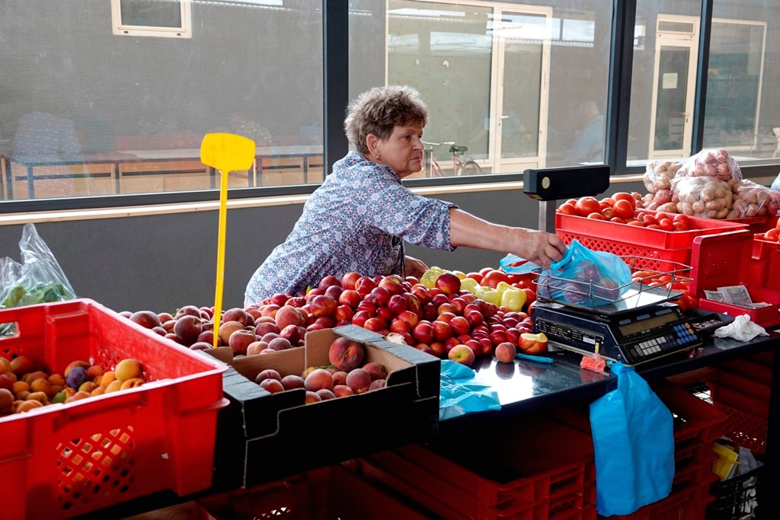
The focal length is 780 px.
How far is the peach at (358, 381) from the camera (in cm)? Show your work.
Edge pixels: (345, 380), (371, 380)
Real size ≈ 4.7 cm
Apparent size = 371 - 345 = 26 px
Distance = focal length × real size / apparent size = 780 × 4.7 / 26 = 141.0 cm
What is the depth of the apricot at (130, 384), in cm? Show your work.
Edge pixels: (120, 386), (145, 381)
Real size ≈ 4.1 cm
Apparent size = √((145 - 120)² + (386 - 381)²) = 25 px
Distance = focal length × real size / apparent size = 780 × 4.1 / 25 = 127.9 cm
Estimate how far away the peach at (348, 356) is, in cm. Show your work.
Edge pixels: (328, 354), (364, 354)
Real size ≈ 7.1 cm
Apparent size = 364 - 328 = 36 px
Distance = focal length × real size / apparent size = 780 × 7.1 / 36 = 153.8 cm
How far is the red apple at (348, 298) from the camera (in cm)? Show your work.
Edge pixels: (340, 294), (360, 301)
Real size ≈ 5.4 cm
Apparent size = √((360 - 340)² + (301 - 294)²) = 21 px
Distance = focal length × real size / apparent size = 780 × 5.4 / 21 = 200.6 cm
